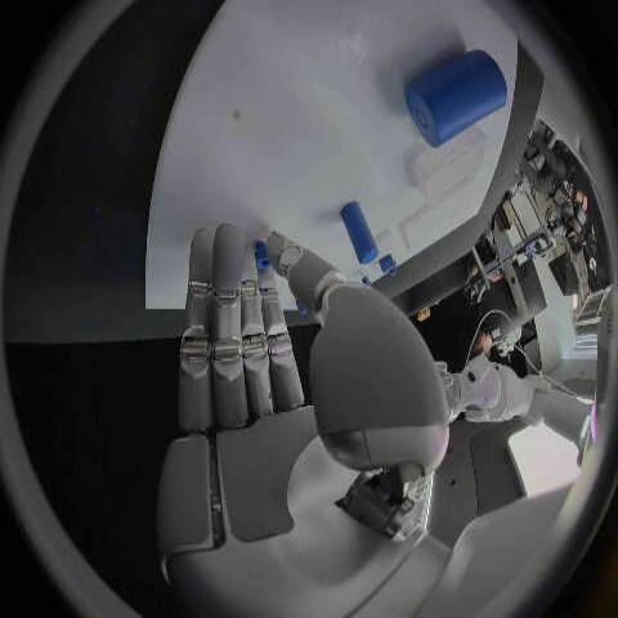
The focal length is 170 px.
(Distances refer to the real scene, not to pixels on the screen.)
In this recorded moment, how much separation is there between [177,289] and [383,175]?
8.37 inches

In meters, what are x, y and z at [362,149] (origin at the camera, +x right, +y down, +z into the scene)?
(0.040, -0.087, 0.096)

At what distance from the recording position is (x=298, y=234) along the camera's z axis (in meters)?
0.15

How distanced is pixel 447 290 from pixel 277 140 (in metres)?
1.57

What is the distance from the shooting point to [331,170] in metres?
0.10

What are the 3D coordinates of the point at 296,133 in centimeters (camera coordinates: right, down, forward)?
(-0.4, -7.3, 7.2)

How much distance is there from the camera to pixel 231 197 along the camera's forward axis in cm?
9.1

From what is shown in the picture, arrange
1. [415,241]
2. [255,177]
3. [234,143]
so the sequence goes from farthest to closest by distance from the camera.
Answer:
[415,241]
[255,177]
[234,143]

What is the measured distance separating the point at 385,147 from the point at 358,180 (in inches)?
1.18

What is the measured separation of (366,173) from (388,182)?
3.0 centimetres

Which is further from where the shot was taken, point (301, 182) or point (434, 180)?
point (434, 180)

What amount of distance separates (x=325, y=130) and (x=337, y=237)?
0.331ft

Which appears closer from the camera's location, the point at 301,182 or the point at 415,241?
the point at 301,182

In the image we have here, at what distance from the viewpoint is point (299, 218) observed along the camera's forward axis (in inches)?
5.15

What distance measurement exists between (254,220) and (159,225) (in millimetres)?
66

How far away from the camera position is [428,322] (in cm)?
265.1

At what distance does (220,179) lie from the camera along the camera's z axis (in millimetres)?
78

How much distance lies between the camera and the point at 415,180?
0.13m

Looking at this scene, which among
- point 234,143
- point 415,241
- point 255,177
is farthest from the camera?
point 415,241

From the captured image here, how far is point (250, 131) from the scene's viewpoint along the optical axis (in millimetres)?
63

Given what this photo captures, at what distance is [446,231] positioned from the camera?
25.1 centimetres

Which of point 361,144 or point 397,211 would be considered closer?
point 361,144

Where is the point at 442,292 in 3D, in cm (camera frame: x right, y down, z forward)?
(113.1, -10.3, 115.3)
